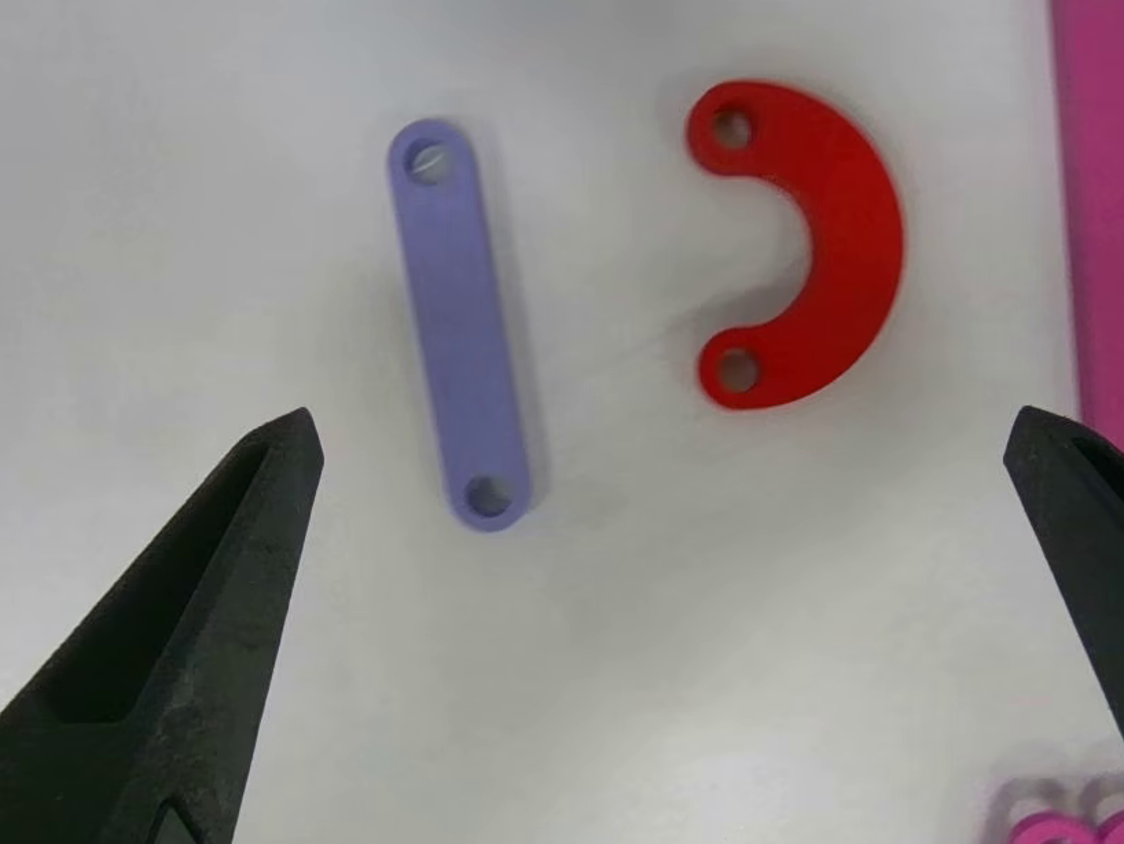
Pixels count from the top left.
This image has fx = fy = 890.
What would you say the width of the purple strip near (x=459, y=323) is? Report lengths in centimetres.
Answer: 1.9 centimetres
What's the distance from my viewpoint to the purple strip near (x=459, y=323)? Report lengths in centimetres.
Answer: 19.1 centimetres
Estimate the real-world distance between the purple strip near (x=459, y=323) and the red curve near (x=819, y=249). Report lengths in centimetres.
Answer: 7.8 centimetres
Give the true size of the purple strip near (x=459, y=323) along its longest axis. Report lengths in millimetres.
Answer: 89 millimetres
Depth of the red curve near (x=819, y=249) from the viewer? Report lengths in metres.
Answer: 0.188 metres
